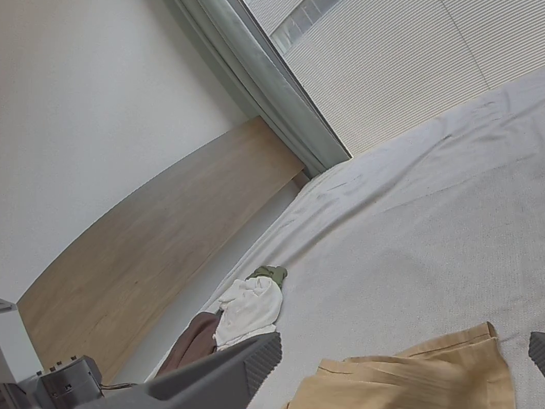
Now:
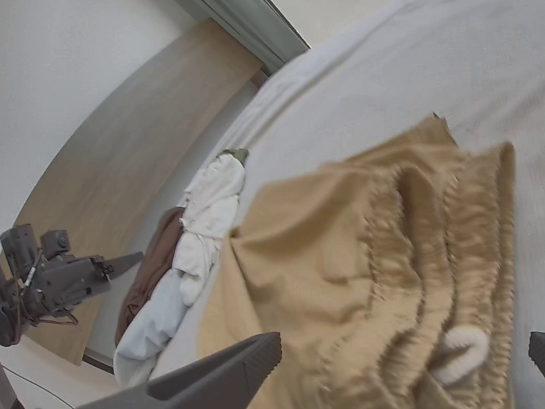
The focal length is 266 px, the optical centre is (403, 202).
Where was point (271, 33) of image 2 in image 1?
[315, 139]
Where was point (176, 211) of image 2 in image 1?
[209, 319]
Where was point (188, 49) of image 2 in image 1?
[236, 144]
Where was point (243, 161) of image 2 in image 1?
[281, 283]
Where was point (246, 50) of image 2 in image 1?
[290, 151]
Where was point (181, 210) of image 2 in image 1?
[215, 321]
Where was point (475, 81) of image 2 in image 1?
[526, 276]
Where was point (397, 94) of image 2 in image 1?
[444, 267]
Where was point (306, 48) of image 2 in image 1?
[347, 157]
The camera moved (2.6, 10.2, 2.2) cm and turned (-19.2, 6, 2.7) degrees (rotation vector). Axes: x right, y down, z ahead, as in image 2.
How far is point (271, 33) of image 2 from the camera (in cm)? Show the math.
Match in image 1: (315, 139)
Lens distortion: too large to triangulate
Depth ≈ 105.8 cm
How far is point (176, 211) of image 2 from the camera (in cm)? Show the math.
Match in image 1: (209, 319)
Lens distortion: too large to triangulate
Depth ≈ 49.6 cm
